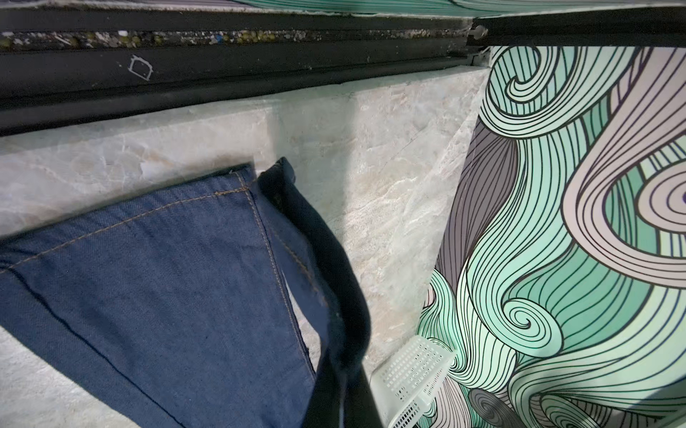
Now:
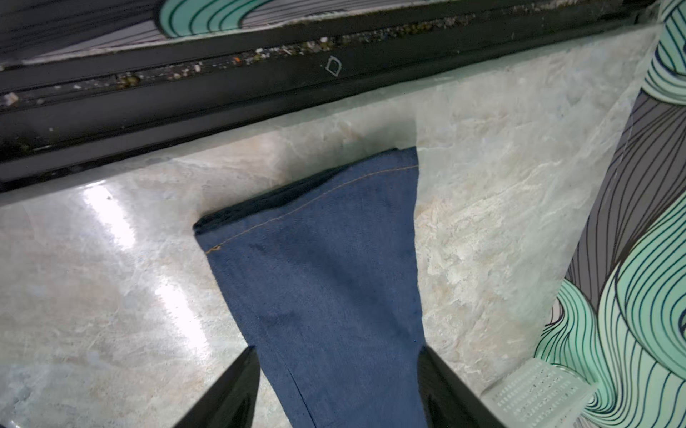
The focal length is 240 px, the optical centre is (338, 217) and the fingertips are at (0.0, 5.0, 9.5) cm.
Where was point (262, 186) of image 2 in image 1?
[6, 223]
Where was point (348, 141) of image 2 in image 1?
[149, 165]
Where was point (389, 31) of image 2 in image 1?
[223, 35]
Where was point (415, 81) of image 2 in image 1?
[239, 100]
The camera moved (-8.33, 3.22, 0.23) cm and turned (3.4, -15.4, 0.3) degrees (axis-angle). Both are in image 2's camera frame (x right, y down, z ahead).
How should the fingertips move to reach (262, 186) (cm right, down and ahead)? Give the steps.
Same point in image 1: (6, 223)
Lens distortion: small
Without the rotation = (6, 223) rotated by (-3.4, 15.4, -0.3) degrees = (145, 235)
Parallax in x = 145 − 262 = -117 px
Pixels from centre = 145 − 338 = -193 px
Depth = (focal length × move right − pixels from centre × move ahead) / parallax = (240 × (-8.33) − (-193) × 0.23) / (-117) = (-1999.2 − (-44.39)) / (-117) = -1954.81 / (-117) = 16.7 cm
Right of the camera ≈ -5.4 cm
Down from the camera ≈ -2.0 cm
From the fingertips = (right, down, depth) − fingertips = (-5.4, -2.0, 16.7) − (0.0, 5.0, 9.5) = (-5.4, -7.0, 7.2) cm
Would the fingertips close on that exact spot? no
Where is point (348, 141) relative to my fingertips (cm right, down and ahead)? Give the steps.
Same point in image 1: (149, 165)
Lens distortion: small
Without the rotation = (149, 165) rotated by (-3.4, 15.4, -0.3) degrees = (238, 187)
Parallax in x = 238 − 348 = -110 px
Pixels from centre = 238 − 338 = -100 px
Depth = (focal length × move right − pixels from centre × move ahead) / parallax = (240 × (-8.33) − (-100) × 0.23) / (-110) = (-1999.2 − (-23)) / (-110) = -1976.2 / (-110) = 18.0 cm
Right of the camera ≈ 0.7 cm
Down from the camera ≈ -5.4 cm
From the fingertips = (right, down, depth) − fingertips = (0.7, -5.4, 18.0) − (0.0, 5.0, 9.5) = (0.7, -10.4, 8.5) cm
Would the fingertips close on that exact spot? no
